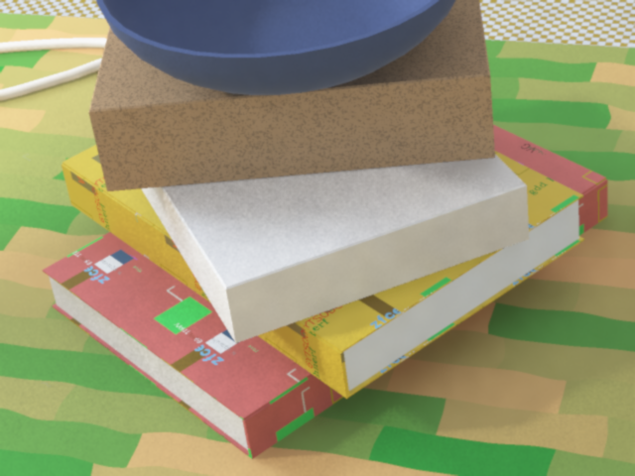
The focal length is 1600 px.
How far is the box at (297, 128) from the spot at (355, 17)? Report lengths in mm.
71

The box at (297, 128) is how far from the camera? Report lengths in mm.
760

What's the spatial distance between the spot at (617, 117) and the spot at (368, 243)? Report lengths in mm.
271

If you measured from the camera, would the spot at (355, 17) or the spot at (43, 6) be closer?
spot at (355, 17)

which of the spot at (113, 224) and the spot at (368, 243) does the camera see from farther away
spot at (113, 224)

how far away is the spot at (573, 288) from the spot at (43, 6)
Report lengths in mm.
2043

